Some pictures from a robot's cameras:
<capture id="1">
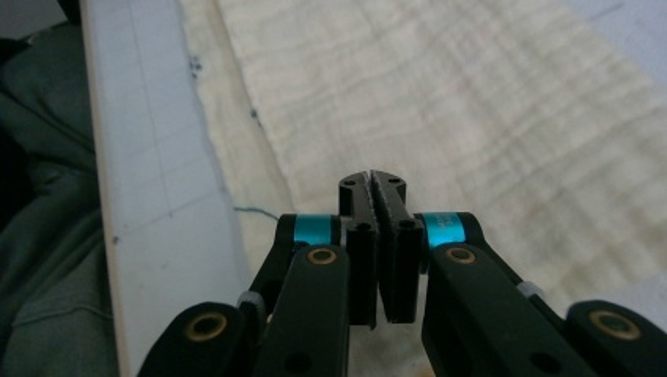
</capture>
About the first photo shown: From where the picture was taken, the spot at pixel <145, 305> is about 12.5 centimetres away.
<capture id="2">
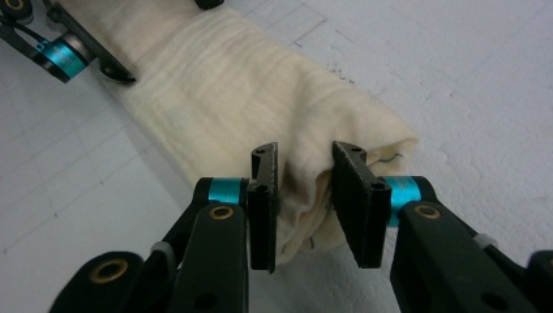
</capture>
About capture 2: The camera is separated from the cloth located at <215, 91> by 12.0 centimetres.
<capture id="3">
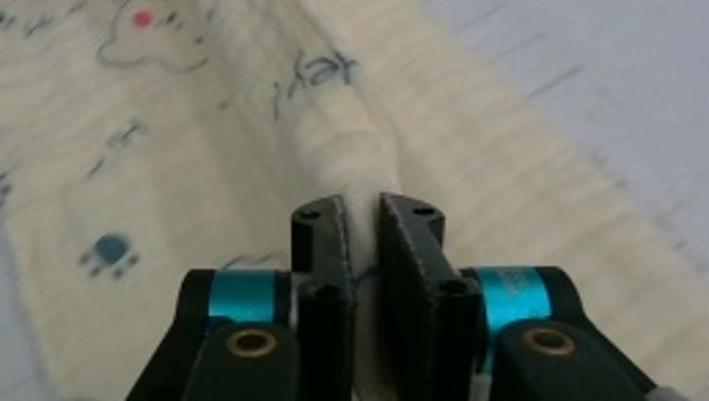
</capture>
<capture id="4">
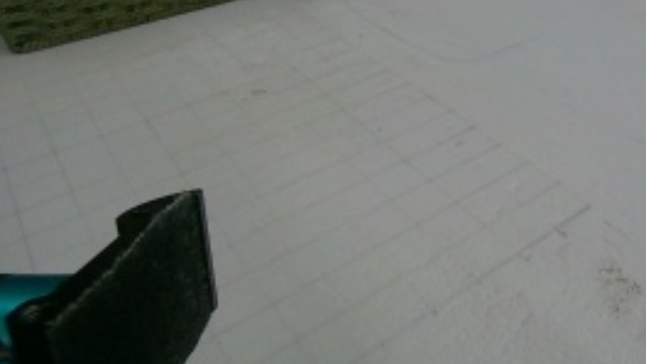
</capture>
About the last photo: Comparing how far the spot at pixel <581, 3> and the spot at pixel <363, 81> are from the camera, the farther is the spot at pixel <581, 3>.
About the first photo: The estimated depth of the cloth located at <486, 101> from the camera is 14.0 centimetres.
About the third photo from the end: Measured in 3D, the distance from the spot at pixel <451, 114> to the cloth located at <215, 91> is 10.2 centimetres.
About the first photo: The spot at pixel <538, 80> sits 14.0 centimetres from the camera.
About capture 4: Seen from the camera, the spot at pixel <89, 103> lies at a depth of 33.7 centimetres.
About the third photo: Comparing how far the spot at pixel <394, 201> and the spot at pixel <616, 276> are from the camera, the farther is the spot at pixel <616, 276>.
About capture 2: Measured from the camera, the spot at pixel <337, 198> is 8.7 centimetres away.
